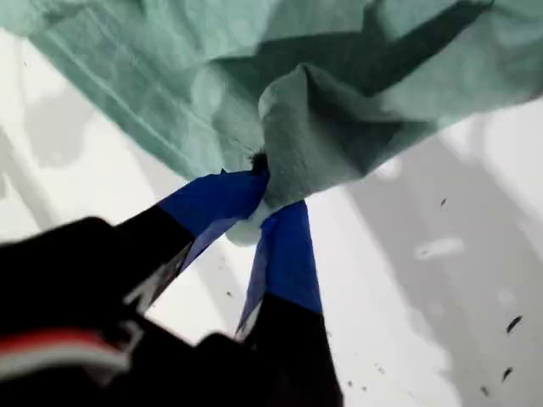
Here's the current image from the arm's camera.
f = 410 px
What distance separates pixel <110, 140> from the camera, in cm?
24.5cm
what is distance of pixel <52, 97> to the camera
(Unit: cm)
24.8cm
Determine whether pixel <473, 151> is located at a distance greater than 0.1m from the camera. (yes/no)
Yes
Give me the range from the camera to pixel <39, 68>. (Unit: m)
0.240m
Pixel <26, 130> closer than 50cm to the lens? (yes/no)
Yes
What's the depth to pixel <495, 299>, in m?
0.183m
